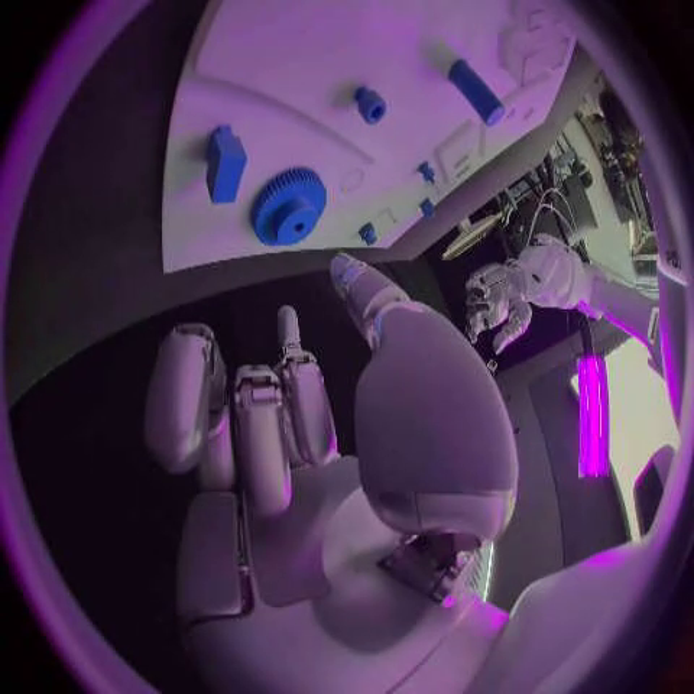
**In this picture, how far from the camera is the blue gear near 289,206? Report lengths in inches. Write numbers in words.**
five inches

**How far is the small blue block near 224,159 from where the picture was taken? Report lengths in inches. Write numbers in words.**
two inches

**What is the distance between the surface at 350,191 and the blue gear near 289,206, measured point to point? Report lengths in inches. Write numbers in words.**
three inches

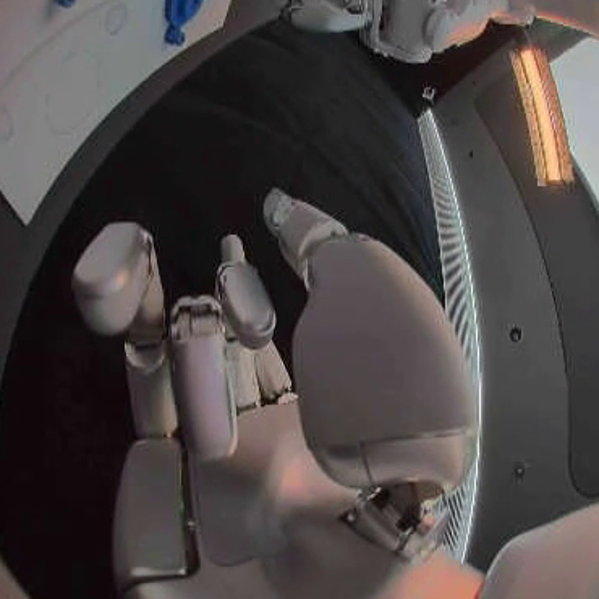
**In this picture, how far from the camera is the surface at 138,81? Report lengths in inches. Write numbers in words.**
seven inches

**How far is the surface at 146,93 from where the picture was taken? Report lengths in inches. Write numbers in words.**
eight inches

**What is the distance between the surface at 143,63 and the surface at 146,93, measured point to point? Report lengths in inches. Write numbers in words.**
two inches

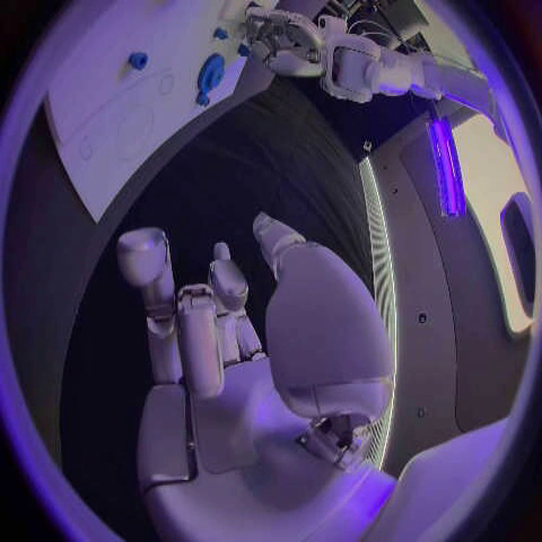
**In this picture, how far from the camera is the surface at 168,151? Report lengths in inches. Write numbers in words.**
nine inches

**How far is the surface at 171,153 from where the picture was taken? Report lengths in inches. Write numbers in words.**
nine inches

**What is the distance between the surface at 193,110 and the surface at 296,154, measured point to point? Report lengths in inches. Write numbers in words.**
forty-three inches

